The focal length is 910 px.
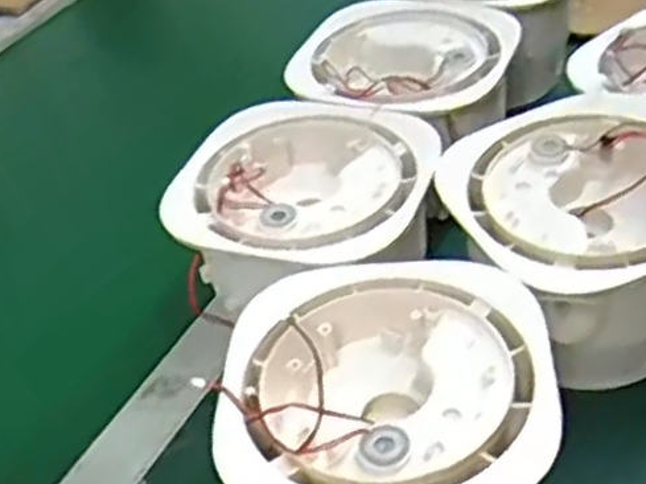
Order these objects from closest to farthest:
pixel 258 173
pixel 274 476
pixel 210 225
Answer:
pixel 274 476
pixel 210 225
pixel 258 173

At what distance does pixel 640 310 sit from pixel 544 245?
5.4 cm

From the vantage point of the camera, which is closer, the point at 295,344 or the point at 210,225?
the point at 295,344

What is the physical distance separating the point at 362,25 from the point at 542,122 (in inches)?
8.23

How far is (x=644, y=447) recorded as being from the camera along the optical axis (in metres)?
0.454

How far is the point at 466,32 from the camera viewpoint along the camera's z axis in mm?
627

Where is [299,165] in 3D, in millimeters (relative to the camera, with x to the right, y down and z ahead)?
(-14, -46, 559)

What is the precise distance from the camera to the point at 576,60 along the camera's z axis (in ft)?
1.816

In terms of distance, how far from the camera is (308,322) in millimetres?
427

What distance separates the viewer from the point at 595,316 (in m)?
0.419

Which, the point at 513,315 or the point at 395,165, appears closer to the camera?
the point at 513,315

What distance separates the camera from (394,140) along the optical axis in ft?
1.741

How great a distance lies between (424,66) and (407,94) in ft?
0.183

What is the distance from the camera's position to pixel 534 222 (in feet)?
1.490

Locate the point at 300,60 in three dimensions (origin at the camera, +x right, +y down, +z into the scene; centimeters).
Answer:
(-1.5, -12.5, 62.8)

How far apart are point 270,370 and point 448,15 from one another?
1.153 ft

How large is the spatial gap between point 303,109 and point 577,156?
169 millimetres

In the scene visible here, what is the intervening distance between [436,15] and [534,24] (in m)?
0.072

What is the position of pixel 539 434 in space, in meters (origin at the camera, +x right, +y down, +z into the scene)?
(0.084, 0.074, 0.348)

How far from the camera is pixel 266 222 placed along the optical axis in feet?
1.582

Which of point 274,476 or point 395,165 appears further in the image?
point 395,165

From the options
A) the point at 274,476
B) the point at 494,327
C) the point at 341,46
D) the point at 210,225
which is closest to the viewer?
the point at 274,476

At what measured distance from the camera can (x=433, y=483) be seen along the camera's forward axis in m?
0.349
